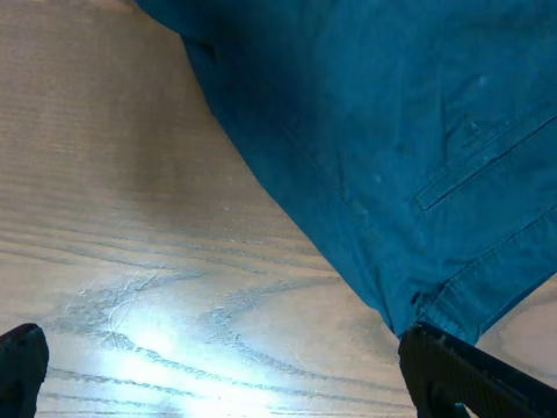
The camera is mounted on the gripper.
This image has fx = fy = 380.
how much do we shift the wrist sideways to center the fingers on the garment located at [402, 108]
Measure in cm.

13.3 cm right.

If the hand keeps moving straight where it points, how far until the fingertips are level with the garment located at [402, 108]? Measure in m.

0.216 m.

